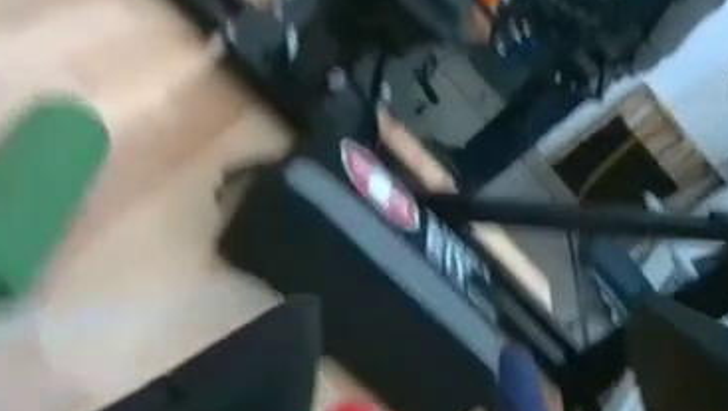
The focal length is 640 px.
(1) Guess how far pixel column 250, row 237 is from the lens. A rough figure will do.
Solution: Roughly 34 cm.
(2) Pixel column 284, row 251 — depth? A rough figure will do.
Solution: Roughly 34 cm.
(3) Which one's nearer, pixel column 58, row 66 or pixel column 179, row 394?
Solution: Pixel column 179, row 394.
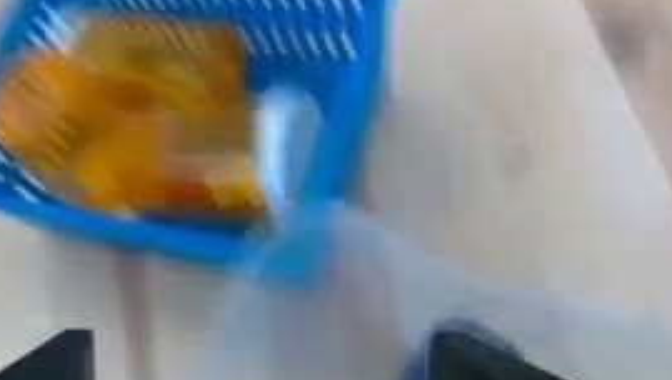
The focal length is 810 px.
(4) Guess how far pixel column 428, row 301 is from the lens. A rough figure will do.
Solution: Roughly 27 cm.
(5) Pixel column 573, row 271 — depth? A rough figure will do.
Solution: Roughly 26 cm.
